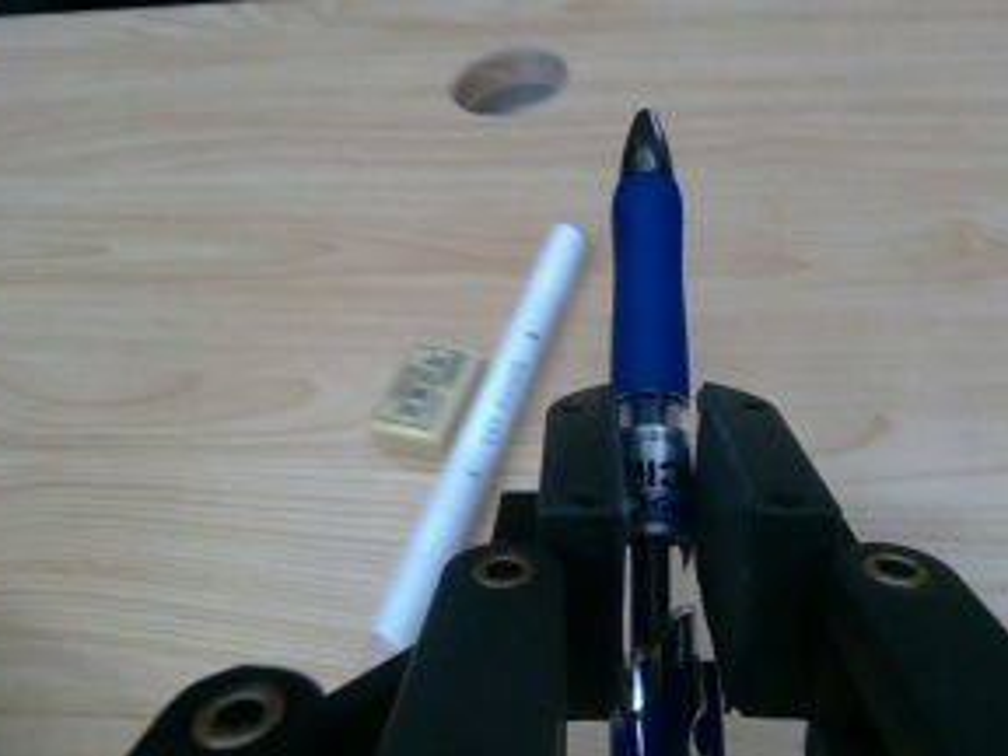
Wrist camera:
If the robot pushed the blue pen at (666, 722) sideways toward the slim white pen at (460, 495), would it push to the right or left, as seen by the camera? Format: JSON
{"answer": "left"}
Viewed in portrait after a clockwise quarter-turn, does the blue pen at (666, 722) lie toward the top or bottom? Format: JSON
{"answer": "bottom"}
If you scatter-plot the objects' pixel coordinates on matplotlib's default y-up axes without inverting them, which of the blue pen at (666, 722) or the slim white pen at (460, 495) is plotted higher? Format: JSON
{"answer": "the blue pen"}
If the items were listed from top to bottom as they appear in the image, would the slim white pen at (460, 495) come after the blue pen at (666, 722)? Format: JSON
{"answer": "no"}
